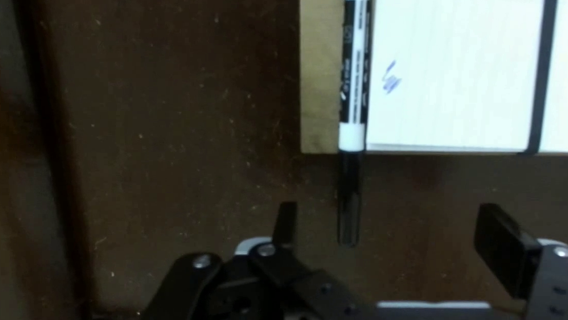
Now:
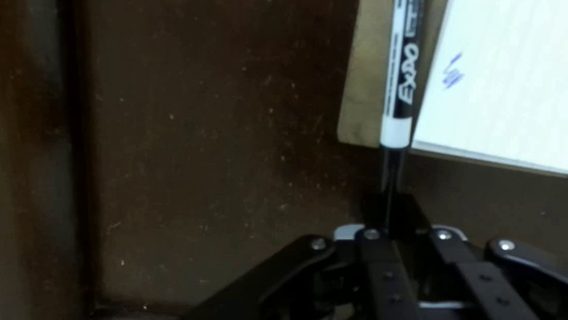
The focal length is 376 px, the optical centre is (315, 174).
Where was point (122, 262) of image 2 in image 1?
[112, 273]
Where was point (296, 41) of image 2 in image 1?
[246, 56]
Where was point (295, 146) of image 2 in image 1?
[258, 151]
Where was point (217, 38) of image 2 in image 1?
[173, 60]
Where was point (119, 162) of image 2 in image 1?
[97, 182]
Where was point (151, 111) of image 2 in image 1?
[121, 132]
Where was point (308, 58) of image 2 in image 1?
[259, 70]
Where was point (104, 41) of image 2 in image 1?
[70, 73]
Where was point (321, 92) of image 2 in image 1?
[275, 100]
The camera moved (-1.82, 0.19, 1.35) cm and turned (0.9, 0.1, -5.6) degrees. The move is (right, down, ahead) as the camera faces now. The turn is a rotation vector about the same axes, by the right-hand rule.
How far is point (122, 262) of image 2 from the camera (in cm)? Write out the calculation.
Match in image 1: (112, 273)
Lens distortion: small
Corrected for the turn = (112, 273) rotated by (-0.9, -0.1, 5.6) degrees = (101, 259)
Disparity in x = 101 − 122 = -21 px
Pixels from centre = 101 − 315 = -214 px
Depth = (focal length × move right − pixels from centre × move ahead) ÷ disparity = (376 × (-1.82) − (-214) × 1.35) ÷ (-21) = (-684.32 − (-288.9)) ÷ (-21) = -395.42 ÷ (-21) = 18.8 cm
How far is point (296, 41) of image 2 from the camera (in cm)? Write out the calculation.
Match in image 1: (246, 56)
Lens distortion: small
Corrected for the turn = (246, 56) rotated by (-0.9, -0.1, 5.6) degrees = (257, 56)
Disparity in x = 257 − 296 = -39 px
Pixels from centre = 257 − 315 = -58 px
Depth = (focal length × move right − pixels from centre × move ahead) ÷ disparity = (376 × (-1.82) − (-58) × 1.35) ÷ (-39) = (-684.32 − (-78.3)) ÷ (-39) = -606.02 ÷ (-39) = 15.5 cm
